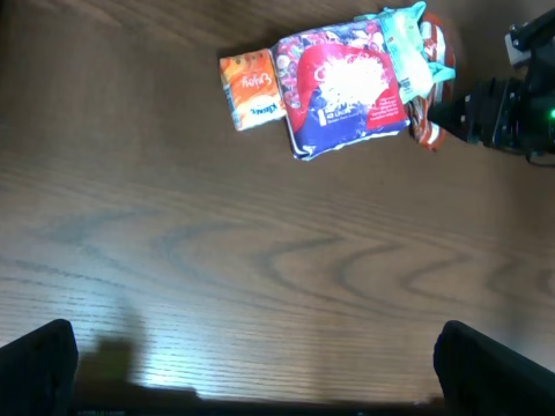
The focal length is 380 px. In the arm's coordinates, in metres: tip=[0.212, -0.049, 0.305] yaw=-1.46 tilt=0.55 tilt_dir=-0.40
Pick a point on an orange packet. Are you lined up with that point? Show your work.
Orange packet: at (248, 69)
Where the gripper would land: (167, 243)
Error right in the image ≈ 0.074 m
Error up in the image ≈ 0.181 m
Image right, in the arm's axes = (cos(yaw), sin(yaw)) = (cos(-1.46), sin(-1.46)) = (0.111, -0.994)
Image up, in the arm's axes = (-sin(yaw), cos(yaw)) = (0.994, 0.111)
Move = error right * image right + error up * image up = 0.074 * (0.111, -0.994) + 0.181 * (0.994, 0.111) = (0.188, -0.053) m
New position = tip + move = (0.212, -0.049) + (0.188, -0.053) = (0.400, -0.102) m
Length of the move = sqrt(0.188^2 + (-0.053)^2) = 0.195 m
Lined up (within 0.02 m)? 0.195 >= 0.02, so no
